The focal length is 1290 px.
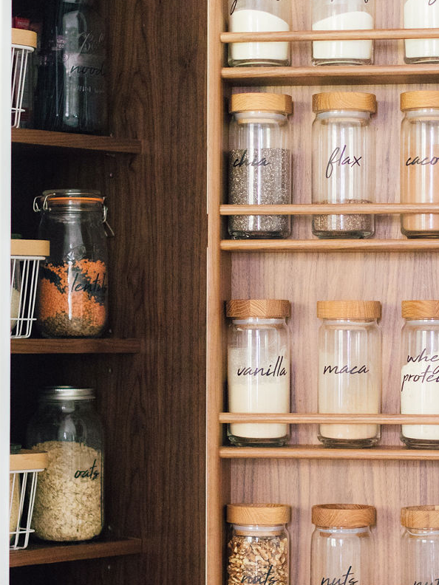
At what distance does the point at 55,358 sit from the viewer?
2312 millimetres

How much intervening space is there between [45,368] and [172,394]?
12.8 inches

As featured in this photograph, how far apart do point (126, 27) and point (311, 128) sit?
0.45 m

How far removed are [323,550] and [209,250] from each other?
457 mm

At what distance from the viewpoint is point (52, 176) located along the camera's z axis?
2.31 meters

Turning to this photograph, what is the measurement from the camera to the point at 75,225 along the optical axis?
2.07 meters

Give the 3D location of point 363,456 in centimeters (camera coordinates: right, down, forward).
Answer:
(20, 22, 178)

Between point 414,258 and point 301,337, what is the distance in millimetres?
202

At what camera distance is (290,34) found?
1785 mm

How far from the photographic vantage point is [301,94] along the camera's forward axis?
75.6 inches

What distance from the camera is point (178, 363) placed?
6.81 feet

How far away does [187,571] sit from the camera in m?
2.06

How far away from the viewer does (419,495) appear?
6.18 ft

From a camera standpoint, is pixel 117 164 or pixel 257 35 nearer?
pixel 257 35

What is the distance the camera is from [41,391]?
6.83 ft

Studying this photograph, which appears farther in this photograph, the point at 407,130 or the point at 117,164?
the point at 117,164

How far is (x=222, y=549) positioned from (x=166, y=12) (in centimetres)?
86

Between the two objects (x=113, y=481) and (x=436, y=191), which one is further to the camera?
(x=113, y=481)

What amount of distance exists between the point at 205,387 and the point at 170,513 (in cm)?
23

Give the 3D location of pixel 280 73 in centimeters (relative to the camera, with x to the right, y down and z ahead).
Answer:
(9, -31, 179)

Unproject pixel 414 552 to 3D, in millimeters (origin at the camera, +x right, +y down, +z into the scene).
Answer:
(277, 368, 1841)
